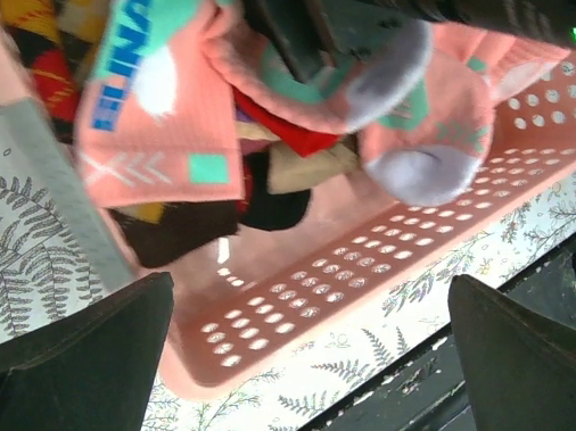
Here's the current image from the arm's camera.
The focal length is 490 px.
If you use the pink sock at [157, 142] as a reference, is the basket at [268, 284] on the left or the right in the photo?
Right

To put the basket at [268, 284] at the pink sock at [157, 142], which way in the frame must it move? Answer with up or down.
Up

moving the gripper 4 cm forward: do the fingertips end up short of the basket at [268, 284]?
Yes

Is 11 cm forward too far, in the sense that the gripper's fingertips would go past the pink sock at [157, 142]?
Yes

